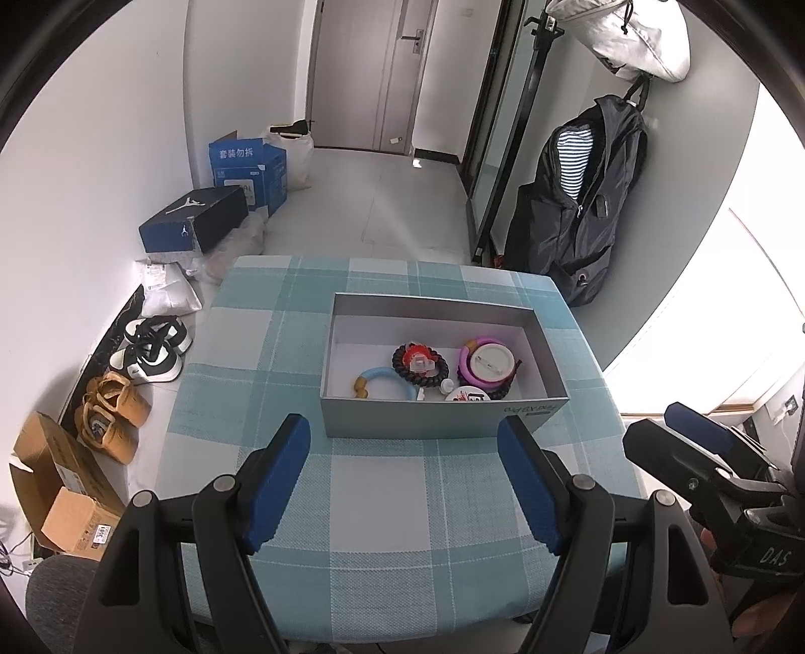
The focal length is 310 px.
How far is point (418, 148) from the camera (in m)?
2.08
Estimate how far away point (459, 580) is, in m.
0.17
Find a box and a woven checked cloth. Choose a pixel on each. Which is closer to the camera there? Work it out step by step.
Box: at (367, 325), depth ≈ 27.2 cm
Woven checked cloth: at (398, 539), depth ≈ 18.7 cm
Comparison: 18.7 < 27.2
Closer to the camera: woven checked cloth
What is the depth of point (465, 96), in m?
1.71
